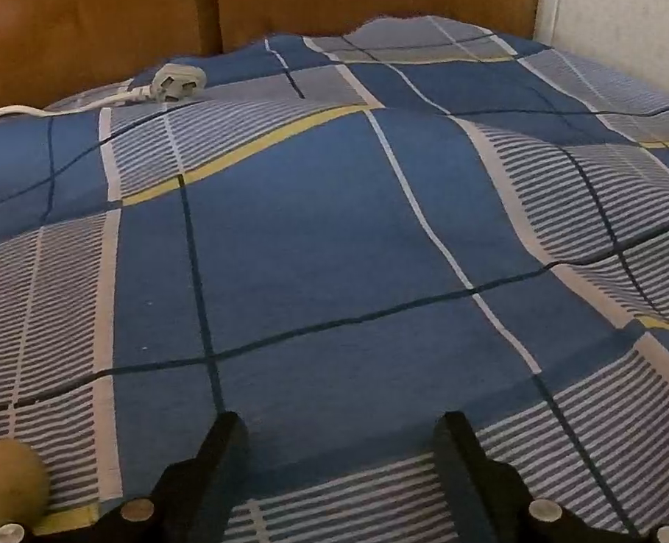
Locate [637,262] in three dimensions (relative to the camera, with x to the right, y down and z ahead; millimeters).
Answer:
(131, -6, 164)

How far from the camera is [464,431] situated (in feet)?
0.326

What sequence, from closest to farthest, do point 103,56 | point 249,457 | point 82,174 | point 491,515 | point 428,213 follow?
point 491,515
point 249,457
point 428,213
point 82,174
point 103,56

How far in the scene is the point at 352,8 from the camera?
40.0 centimetres

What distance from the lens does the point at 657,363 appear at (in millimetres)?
116

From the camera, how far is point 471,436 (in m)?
0.097

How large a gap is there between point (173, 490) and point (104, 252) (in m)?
0.133

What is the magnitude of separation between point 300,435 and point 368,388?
0.082 ft

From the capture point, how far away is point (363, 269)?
16.9 cm

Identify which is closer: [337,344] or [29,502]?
[29,502]

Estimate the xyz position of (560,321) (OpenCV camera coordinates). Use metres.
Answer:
(0.080, 0.017, 0.145)

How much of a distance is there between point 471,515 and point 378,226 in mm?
128

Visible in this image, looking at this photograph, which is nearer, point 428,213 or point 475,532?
point 475,532

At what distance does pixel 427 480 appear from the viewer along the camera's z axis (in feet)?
0.354

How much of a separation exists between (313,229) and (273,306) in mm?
44

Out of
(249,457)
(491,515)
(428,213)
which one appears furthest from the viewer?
(428,213)

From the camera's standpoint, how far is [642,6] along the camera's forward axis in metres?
0.322

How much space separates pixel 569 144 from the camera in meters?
0.251

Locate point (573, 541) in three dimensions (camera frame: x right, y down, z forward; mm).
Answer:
(41, 46, 59)

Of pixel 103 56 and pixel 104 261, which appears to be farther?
pixel 103 56

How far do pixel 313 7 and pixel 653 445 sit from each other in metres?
0.437

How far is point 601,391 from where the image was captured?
0.397 feet
